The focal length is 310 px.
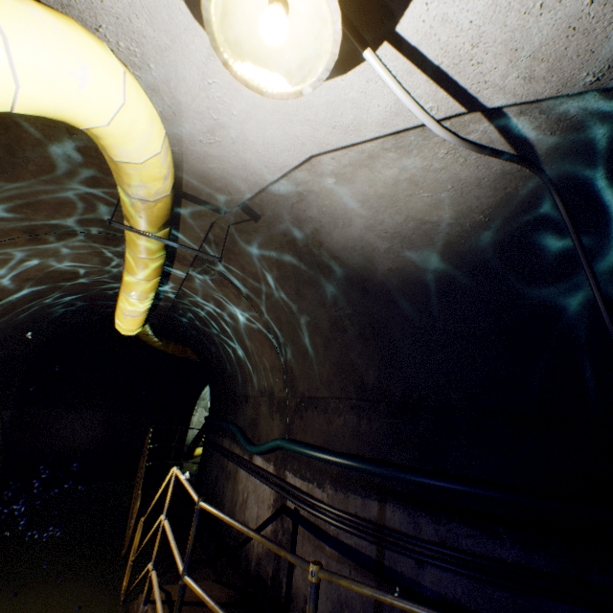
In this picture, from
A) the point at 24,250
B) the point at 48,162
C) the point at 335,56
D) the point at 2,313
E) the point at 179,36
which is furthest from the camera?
the point at 2,313

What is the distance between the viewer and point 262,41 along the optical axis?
1221 millimetres

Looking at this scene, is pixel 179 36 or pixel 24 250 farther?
pixel 24 250

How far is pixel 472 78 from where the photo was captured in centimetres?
160

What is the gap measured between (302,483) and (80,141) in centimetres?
411

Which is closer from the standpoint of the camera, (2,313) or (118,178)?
(118,178)

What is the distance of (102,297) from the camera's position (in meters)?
6.21

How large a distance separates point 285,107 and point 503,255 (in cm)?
191

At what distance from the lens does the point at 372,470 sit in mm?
2877

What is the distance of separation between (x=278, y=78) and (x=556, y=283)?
7.96ft

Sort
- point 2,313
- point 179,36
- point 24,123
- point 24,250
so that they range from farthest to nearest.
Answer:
point 2,313, point 24,250, point 24,123, point 179,36

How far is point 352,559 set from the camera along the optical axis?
9.45 feet

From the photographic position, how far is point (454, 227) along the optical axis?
2.40 metres

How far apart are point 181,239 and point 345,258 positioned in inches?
77.9

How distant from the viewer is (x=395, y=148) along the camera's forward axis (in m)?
2.14

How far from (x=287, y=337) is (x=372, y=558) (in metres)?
2.49

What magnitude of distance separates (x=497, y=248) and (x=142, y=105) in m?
2.57

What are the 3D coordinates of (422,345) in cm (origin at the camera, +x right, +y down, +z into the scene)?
(108, 36, 283)

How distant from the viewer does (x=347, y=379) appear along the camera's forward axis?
3.38 metres

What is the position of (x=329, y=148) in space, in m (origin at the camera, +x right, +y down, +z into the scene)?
(0.16, -1.09, 2.13)

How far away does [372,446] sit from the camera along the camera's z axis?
3074 mm

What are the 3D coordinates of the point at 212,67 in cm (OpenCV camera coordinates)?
(-53, -134, 171)

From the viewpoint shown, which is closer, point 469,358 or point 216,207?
point 469,358
